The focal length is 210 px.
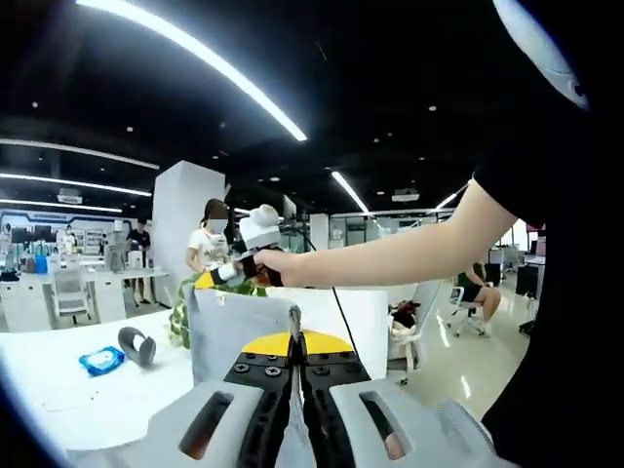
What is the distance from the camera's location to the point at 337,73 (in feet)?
5.768

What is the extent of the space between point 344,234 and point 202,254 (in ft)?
13.982

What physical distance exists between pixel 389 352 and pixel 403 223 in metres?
4.577

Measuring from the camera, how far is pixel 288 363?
0.077 m

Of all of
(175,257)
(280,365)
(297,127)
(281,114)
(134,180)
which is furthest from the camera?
(134,180)

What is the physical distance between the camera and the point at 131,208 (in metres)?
4.525

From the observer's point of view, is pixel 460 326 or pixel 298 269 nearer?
pixel 298 269

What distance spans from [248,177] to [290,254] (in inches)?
167.97

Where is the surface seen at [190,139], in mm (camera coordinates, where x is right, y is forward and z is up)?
(-1860, 2727, 1595)

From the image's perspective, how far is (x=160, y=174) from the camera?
340.9 centimetres

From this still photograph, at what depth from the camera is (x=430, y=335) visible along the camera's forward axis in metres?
1.995

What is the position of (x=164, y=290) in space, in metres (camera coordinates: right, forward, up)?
(-2.437, 2.906, -0.911)

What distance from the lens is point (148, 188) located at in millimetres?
3988

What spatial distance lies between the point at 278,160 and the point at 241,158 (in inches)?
27.37

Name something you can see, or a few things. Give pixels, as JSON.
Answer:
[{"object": "grey towel", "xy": [239, 327]}, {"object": "white desk", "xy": [88, 386]}]

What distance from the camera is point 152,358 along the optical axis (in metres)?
0.436

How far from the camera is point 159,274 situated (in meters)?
2.462

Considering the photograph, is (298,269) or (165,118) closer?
(298,269)
